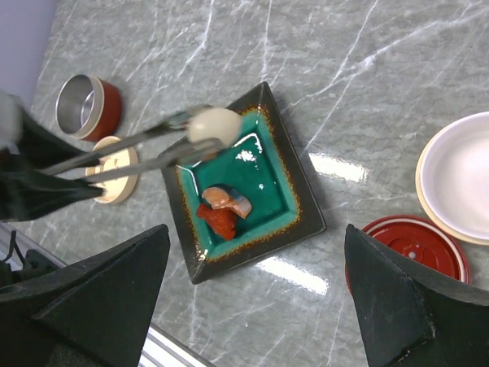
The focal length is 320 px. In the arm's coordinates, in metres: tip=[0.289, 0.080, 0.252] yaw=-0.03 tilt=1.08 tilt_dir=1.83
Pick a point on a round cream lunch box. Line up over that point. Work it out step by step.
Round cream lunch box: pixel (480, 174)
Spot straight below the gripper: (364, 234)
Offset right in the image ≈ 0.113 m
Offset up in the image ≈ 0.056 m
Image right, in the arm's axes = (cos(yaw), sin(yaw)) = (cos(-0.03), sin(-0.03)) = (1.000, -0.030)
Image up, in the arm's axes = (-sin(yaw), cos(yaw)) = (0.030, 1.000)
Move = offset right × image right + offset up × image up = 0.113 × (1.000, -0.030) + 0.056 × (0.030, 1.000) = (0.115, 0.053) m
Goal = tip + move = (0.289, 0.080) + (0.115, 0.053) = (0.404, 0.133) m
Distance to move = √(0.115² + 0.053²) = 0.127 m
Already lined up (within 0.02 m)? 0.127 ≥ 0.02, so no
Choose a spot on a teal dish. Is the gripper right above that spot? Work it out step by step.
Teal dish: pixel (272, 163)
Spot straight below the gripper: (364, 234)
Offset right in the image ≈ -0.109 m
Offset up in the image ≈ 0.091 m
Image right, in the arm's axes = (cos(yaw), sin(yaw)) = (cos(-0.03), sin(-0.03)) = (1.000, -0.030)
Image up, in the arm's axes = (-sin(yaw), cos(yaw)) = (0.030, 1.000)
Move = offset right × image right + offset up × image up = -0.109 × (1.000, -0.030) + 0.091 × (0.030, 1.000) = (-0.106, 0.094) m
Goal = tip + move = (0.289, 0.080) + (-0.106, 0.094) = (0.183, 0.174) m
Distance to move = √((-0.106)² + 0.094²) = 0.142 m
Lined up (within 0.02 m)? 0.142 ≥ 0.02, so no
